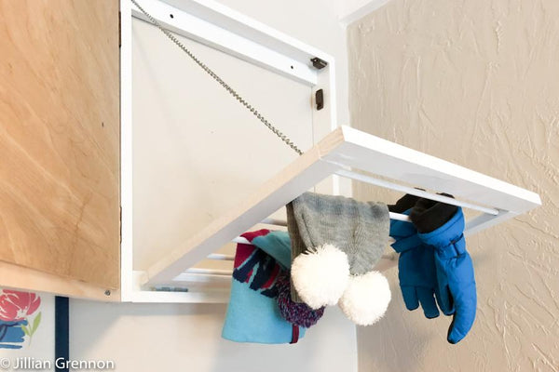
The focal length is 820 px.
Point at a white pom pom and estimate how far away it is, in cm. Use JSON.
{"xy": [320, 275], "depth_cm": 129.4}
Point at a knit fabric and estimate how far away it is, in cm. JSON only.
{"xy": [258, 295], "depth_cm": 149.5}
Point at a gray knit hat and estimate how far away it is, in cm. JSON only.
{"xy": [339, 229], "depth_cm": 137.1}
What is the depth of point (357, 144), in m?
1.188
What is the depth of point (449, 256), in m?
1.463
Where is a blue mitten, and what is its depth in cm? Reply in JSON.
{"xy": [449, 266], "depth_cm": 145.9}
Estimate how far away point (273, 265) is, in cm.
151.8
